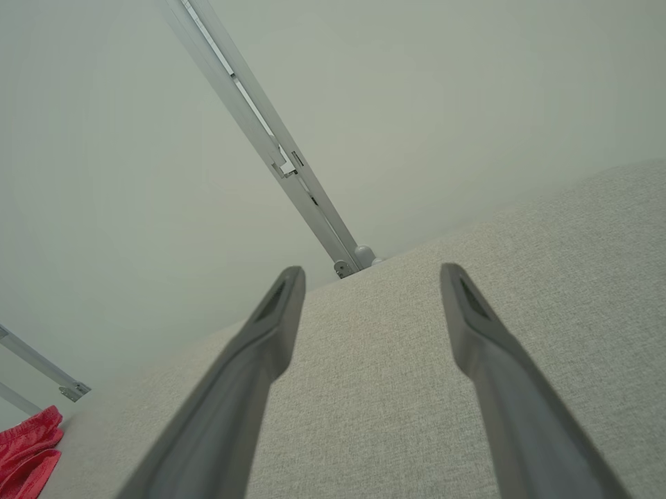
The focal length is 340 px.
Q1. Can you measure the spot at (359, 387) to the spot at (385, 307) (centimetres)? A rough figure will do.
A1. Looks like 10 cm.

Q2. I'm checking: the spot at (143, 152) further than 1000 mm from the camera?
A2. no

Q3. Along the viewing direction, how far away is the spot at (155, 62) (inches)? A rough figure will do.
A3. Roughly 25 in from the viewpoint.

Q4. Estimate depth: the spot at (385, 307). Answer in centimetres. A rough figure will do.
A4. 37 cm or so.

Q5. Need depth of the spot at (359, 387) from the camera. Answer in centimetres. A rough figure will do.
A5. That's 30 cm.

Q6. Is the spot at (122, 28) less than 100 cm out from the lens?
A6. yes

